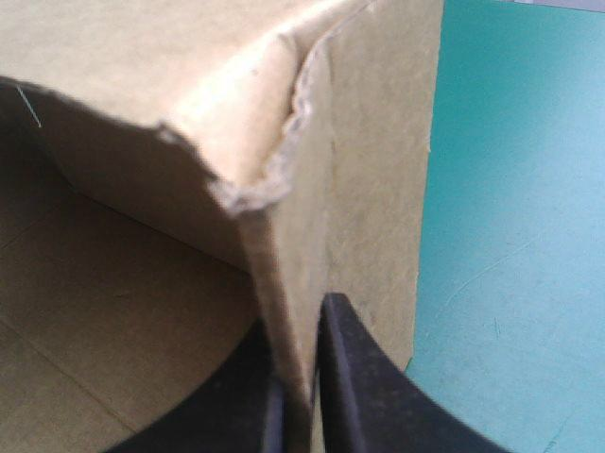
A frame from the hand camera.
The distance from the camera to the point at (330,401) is 9.1 centimeters.
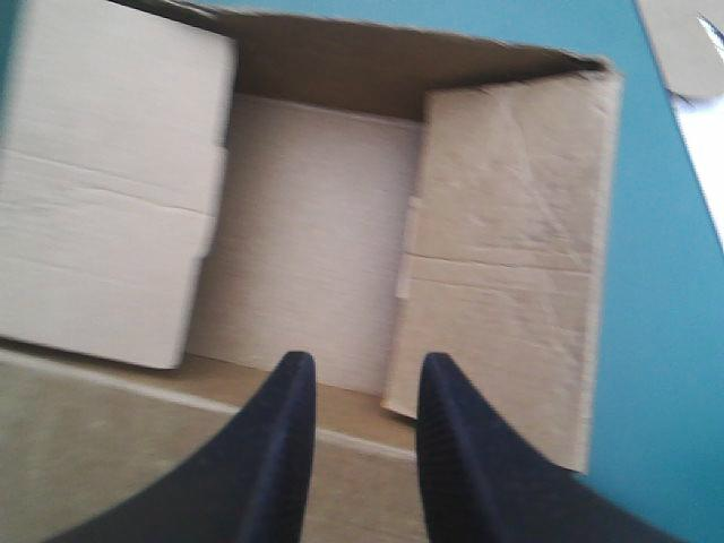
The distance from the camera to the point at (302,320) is 36.0 centimeters.
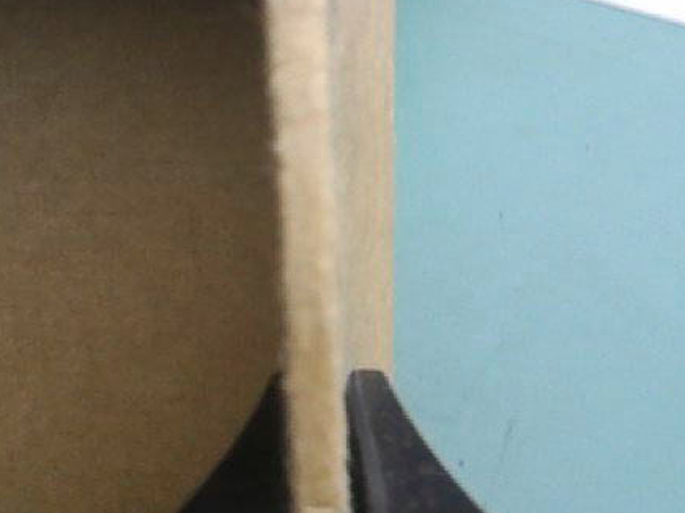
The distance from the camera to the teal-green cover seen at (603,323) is 52.6 centimeters.
